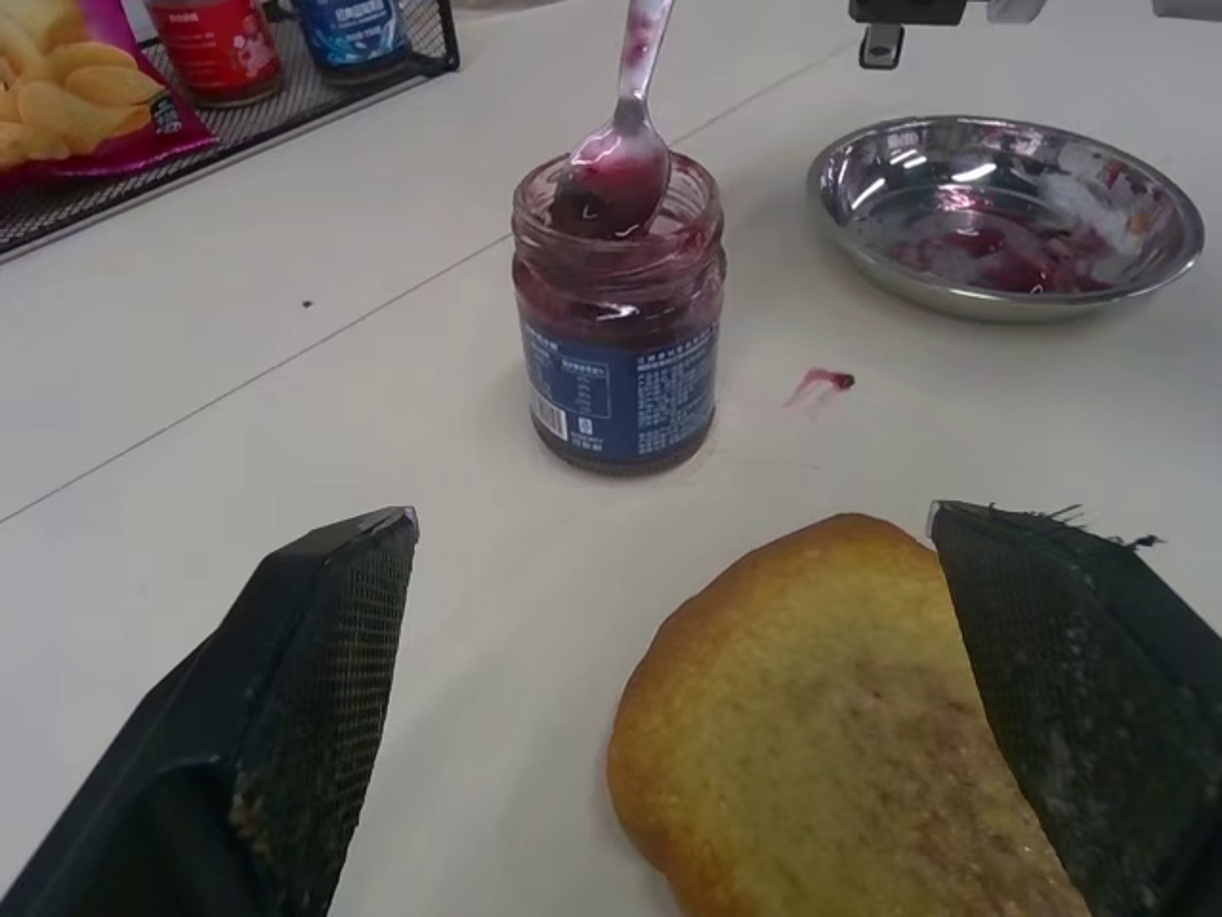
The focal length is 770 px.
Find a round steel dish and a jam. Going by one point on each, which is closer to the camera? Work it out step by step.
Round steel dish: at (1007, 211), depth: about 31.7 cm
Jam: at (617, 191), depth: about 18.1 cm
Compare the depths: 18.1 < 31.7
Closer: jam
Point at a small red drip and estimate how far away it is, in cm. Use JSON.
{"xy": [825, 377], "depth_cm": 25.7}
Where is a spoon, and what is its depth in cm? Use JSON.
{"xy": [625, 144], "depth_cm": 18.1}
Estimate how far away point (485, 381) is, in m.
0.262
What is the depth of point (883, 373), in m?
0.258
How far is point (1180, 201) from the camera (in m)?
0.277
